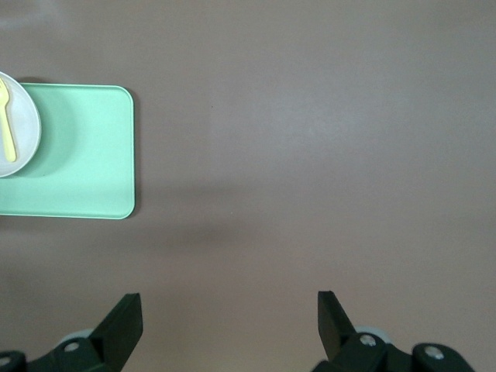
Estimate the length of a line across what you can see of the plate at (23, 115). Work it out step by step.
True span ≈ 16.2 cm
Opposite edges: (20, 84), (20, 168)
Span in the image = 168 - 84 = 84 px
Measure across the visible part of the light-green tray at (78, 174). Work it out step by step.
True span ≈ 26.5 cm
Opposite edges: (66, 216), (70, 85)
Span in the image = √((70 - 66)² + (216 - 85)²) = 131 px
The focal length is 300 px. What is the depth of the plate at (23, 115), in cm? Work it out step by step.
Depth = focal length × true span / span in the image = 300 × 16.2 / 84 = 57.9 cm
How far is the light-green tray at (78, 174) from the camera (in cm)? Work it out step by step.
Depth = focal length × true span / span in the image = 300 × 26.5 / 131 = 60.7 cm
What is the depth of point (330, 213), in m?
0.609
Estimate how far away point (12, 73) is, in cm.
58.8
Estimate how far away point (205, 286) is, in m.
0.633
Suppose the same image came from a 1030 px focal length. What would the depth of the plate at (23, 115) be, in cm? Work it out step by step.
Depth = focal length × true span / span in the image = 1030 × 16.2 / 84 = 198.6 cm
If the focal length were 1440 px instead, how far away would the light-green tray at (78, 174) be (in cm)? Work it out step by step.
Depth = focal length × true span / span in the image = 1440 × 26.5 / 131 = 291.3 cm
